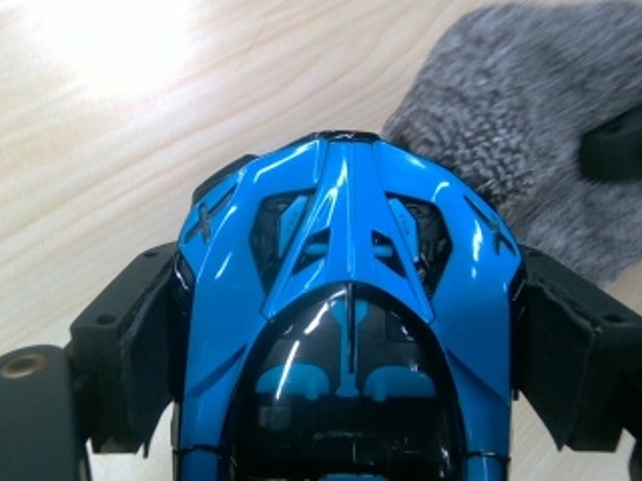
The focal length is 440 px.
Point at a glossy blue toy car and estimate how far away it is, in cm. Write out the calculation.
Location: (350, 261)
Edges: (181, 306), (512, 306)
Span in the image = 512 − 181 = 331 px
Actual span ≈ 5.5 cm
Distance = focal length × actual span ÷ span in the image = 440 × 5.5 ÷ 331 = 7.3 cm
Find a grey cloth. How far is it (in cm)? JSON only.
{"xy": [534, 71], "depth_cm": 11.4}
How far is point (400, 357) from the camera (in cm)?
6.9
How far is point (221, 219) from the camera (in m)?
0.07
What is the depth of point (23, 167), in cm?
21.7
